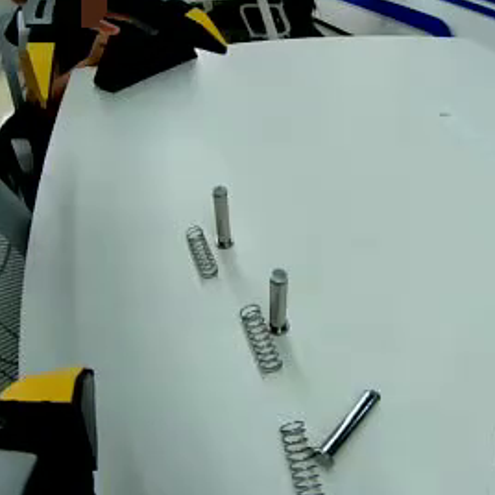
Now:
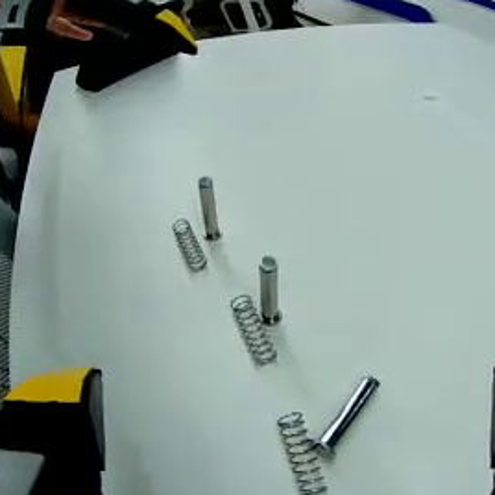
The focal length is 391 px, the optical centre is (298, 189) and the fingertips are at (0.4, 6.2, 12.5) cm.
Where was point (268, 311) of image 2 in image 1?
[276, 321]
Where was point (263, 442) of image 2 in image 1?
[264, 447]
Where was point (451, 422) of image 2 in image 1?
[449, 434]
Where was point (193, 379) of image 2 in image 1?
[199, 384]
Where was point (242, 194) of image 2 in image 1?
[255, 203]
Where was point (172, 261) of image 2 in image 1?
[184, 267]
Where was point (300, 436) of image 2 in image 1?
[300, 444]
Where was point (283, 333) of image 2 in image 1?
[289, 343]
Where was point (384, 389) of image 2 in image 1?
[384, 402]
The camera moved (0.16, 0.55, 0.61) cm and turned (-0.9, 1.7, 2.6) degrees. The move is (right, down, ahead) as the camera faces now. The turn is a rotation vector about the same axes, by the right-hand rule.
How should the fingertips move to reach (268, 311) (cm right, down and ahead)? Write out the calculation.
Match in image 1: (276, 321)
Lens distortion: small
Corrected for the turn = (276, 321) rotated by (0.9, -1.7, -2.6) degrees = (270, 316)
Shift in y = 316 − 311 = 5 px, too small to triangulate
Depth ≈ 25.4 cm
Right of the camera ≈ -2.0 cm
Down from the camera ≈ 8.2 cm
From the fingertips = (right, down, depth) − fingertips = (-2.0, 8.2, 25.4) − (0.4, 6.2, 12.5) = (-2.4, 2.0, 12.9) cm
Between the fingers? no
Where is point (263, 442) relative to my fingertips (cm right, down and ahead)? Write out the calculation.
Match in image 1: (264, 447)
Lens distortion: too large to triangulate
Depth ≈ 19.0 cm
Right of the camera ≈ -2.0 cm
Down from the camera ≈ 14.5 cm
From the fingertips = (right, down, depth) − fingertips = (-2.0, 14.5, 19.0) − (0.4, 6.2, 12.5) = (-2.4, 8.3, 6.5) cm
Between the fingers? no
